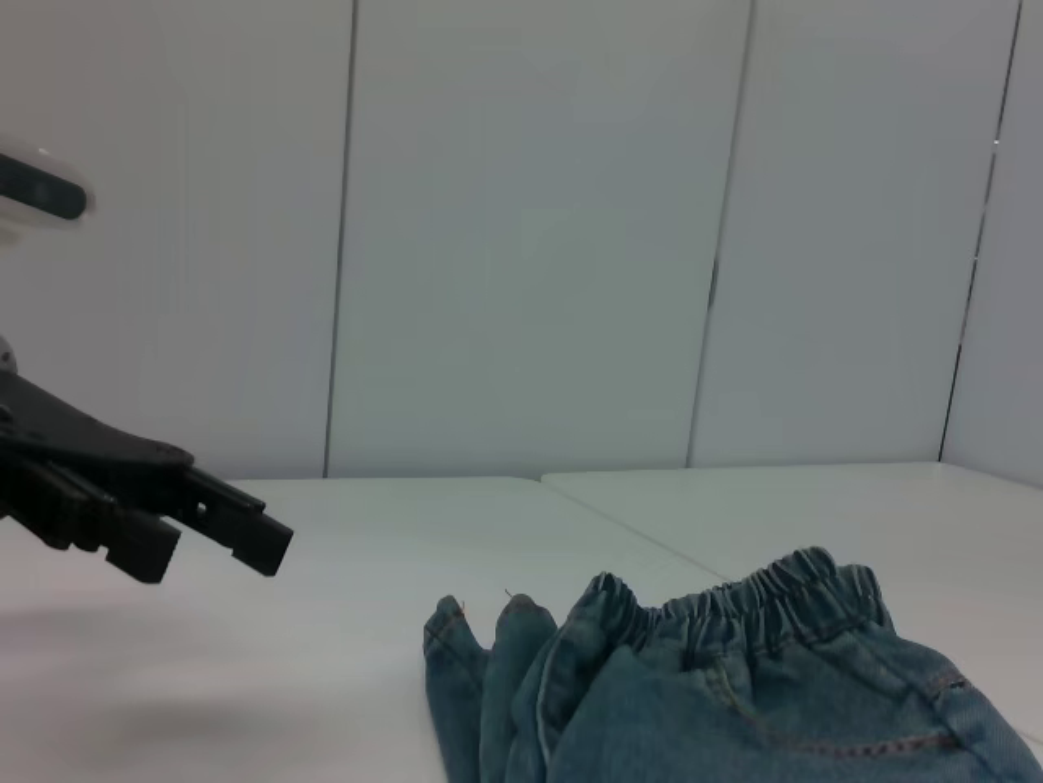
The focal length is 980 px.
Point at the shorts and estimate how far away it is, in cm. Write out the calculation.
Pixel: (784, 687)
Edge pixels: (424, 664), (954, 664)
Apparent size = 954 - 424 = 530 px
Actual size ≈ 23.7 cm
Depth = focal length × actual size / apparent size = 980 × 23.7 / 530 = 43.8 cm
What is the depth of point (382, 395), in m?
0.87
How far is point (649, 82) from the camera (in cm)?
92.0
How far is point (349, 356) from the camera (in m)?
0.85
